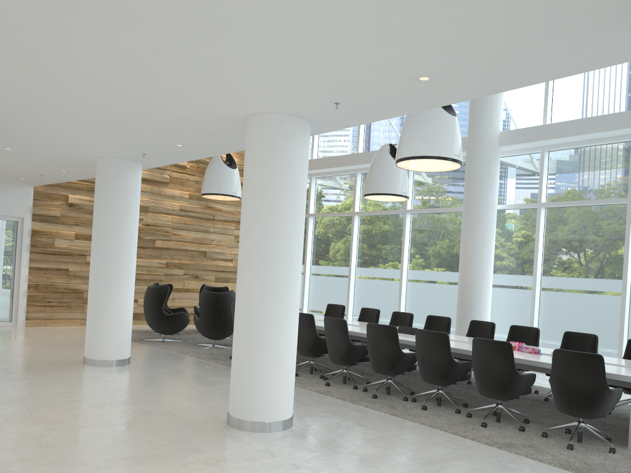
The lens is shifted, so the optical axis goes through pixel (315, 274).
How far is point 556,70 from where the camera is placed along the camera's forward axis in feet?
12.6

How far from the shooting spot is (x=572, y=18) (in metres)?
3.09

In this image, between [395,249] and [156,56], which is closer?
[156,56]

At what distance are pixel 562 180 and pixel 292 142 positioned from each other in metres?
7.01

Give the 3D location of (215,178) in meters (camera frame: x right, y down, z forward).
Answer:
(-2.11, -2.02, 11.49)

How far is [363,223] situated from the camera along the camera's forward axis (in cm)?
1384

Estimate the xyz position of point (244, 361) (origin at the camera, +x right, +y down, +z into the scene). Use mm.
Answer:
(-694, 854, 5329)

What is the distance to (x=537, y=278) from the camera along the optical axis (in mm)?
10447

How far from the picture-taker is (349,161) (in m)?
13.5

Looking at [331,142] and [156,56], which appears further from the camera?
[331,142]

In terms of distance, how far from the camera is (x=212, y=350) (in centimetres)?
1020

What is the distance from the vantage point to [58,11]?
341 centimetres

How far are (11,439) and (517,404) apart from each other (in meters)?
5.83

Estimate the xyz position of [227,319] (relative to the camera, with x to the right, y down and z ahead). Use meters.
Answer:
(-1.68, 0.86, 10.44)

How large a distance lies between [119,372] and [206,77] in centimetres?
480

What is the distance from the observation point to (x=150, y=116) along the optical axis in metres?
5.72

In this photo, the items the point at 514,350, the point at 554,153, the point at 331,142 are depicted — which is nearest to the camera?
the point at 514,350

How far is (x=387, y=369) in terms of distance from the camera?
7050mm

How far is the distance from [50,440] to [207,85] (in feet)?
10.9

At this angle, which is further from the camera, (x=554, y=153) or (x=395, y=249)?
(x=395, y=249)

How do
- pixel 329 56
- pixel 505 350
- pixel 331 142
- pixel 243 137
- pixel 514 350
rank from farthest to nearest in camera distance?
pixel 331 142 > pixel 514 350 > pixel 243 137 > pixel 505 350 > pixel 329 56

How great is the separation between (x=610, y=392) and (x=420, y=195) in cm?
799

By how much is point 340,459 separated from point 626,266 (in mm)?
7059
